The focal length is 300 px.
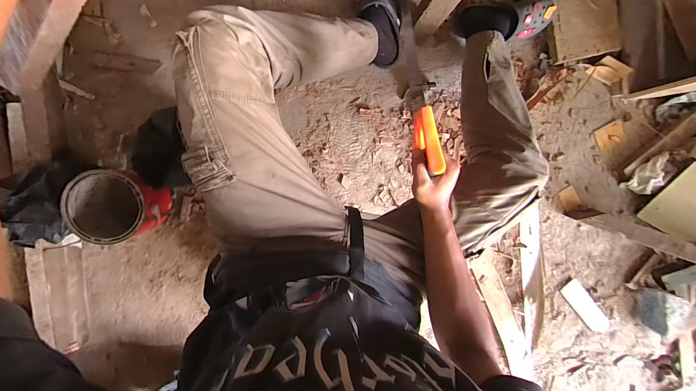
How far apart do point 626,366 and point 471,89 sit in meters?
1.099

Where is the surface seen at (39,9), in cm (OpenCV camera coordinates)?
(-44.3, -26.7, 42.7)

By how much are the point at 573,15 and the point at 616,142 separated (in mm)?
390

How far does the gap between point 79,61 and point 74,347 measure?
0.674m

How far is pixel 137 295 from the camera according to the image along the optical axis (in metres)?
0.762

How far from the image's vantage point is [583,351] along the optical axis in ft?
3.151

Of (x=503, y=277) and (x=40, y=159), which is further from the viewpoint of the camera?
(x=503, y=277)

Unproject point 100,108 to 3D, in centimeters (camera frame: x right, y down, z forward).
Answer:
(-59.5, -21.0, 71.5)

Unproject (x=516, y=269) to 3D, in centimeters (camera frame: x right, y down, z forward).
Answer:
(50.8, 22.2, 89.5)

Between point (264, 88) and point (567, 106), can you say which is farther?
point (567, 106)

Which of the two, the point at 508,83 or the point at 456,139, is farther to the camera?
the point at 456,139

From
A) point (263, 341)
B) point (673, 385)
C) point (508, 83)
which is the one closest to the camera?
point (263, 341)

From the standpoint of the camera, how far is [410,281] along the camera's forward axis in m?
0.500

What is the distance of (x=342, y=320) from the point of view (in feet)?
1.035

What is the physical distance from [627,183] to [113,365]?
1569 mm

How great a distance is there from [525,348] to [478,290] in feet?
0.755

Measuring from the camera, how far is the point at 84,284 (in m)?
0.739

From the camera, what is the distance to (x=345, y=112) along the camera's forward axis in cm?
80.6

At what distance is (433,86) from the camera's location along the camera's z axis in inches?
31.81

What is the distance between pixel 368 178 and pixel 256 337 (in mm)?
599

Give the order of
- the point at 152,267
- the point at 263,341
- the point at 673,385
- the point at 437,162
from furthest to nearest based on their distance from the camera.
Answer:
the point at 673,385 → the point at 152,267 → the point at 437,162 → the point at 263,341

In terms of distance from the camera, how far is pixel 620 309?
3.070 feet

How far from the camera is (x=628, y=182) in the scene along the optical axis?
897mm
